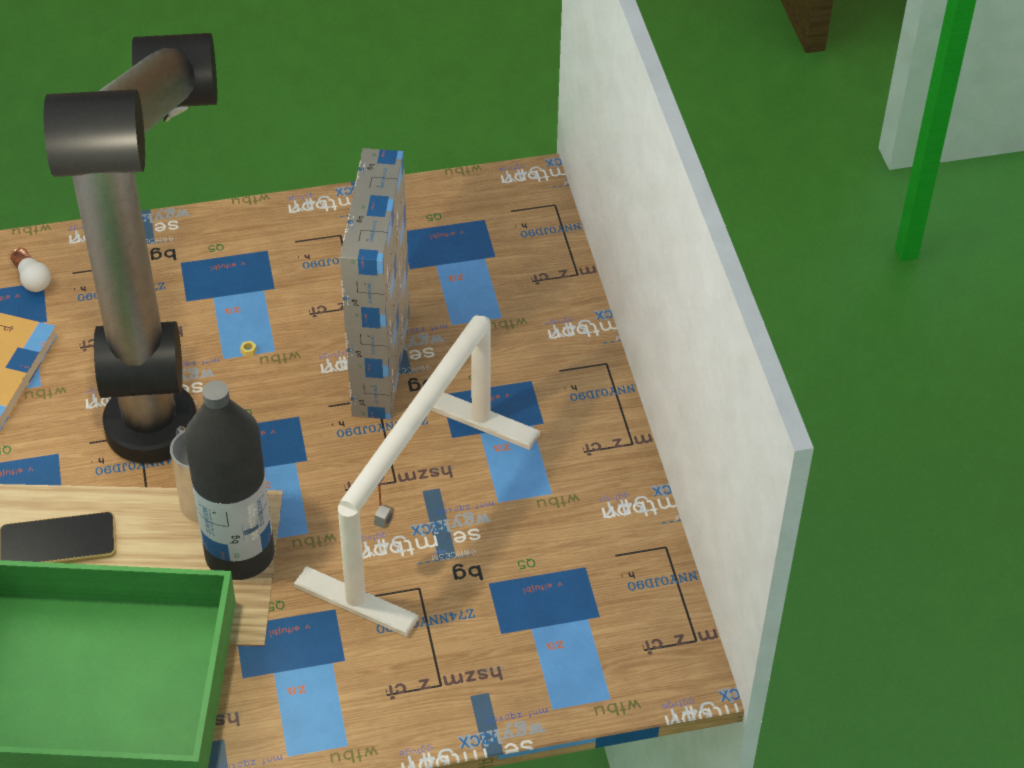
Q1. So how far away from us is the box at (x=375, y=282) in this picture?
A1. 254 centimetres

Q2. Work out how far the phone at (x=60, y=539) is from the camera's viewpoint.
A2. 259 centimetres

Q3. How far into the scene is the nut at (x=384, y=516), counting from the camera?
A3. 249 centimetres

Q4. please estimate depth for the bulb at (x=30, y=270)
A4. 286 centimetres

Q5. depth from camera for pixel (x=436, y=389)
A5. 251 centimetres

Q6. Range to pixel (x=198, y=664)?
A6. 248 centimetres

